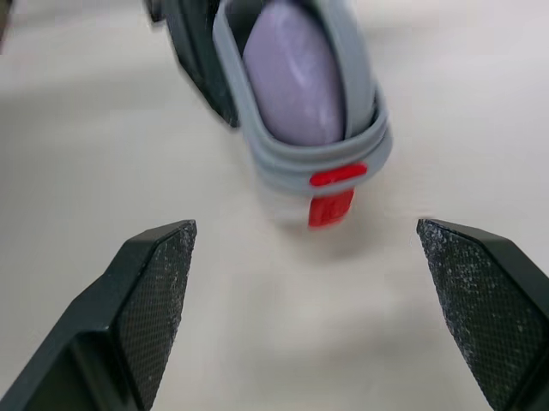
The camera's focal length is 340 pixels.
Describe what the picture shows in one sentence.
Two black gripper fingers reach over a pale surface toward a grey object with a rounded purple part inside it and red pieces at its near end.
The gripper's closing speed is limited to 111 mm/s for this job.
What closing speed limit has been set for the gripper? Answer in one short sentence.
The closing speed limit is 111 mm/s.
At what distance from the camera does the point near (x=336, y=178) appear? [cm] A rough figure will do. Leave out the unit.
11
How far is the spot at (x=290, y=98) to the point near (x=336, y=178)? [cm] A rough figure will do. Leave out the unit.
3
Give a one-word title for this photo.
Gripper
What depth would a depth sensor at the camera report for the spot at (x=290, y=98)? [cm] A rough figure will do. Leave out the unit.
10
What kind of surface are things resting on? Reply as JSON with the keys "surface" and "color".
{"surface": "plain, smooth-looking flat surface", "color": "off-white"}
